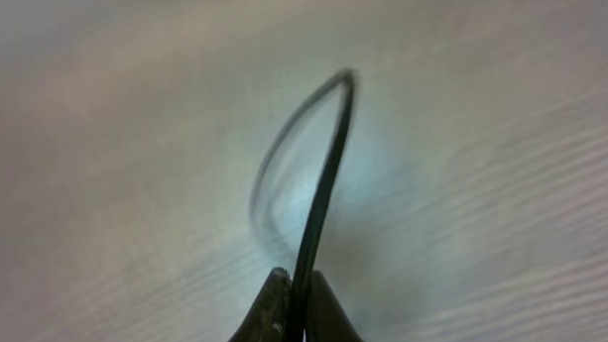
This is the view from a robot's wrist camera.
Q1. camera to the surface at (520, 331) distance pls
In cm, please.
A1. 26.8 cm

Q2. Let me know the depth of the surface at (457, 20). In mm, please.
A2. 317 mm

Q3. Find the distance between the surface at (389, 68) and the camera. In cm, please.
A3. 31.5 cm

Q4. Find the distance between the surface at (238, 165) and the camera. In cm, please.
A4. 31.5 cm

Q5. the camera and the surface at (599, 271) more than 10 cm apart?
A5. yes

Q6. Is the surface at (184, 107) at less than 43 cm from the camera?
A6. yes

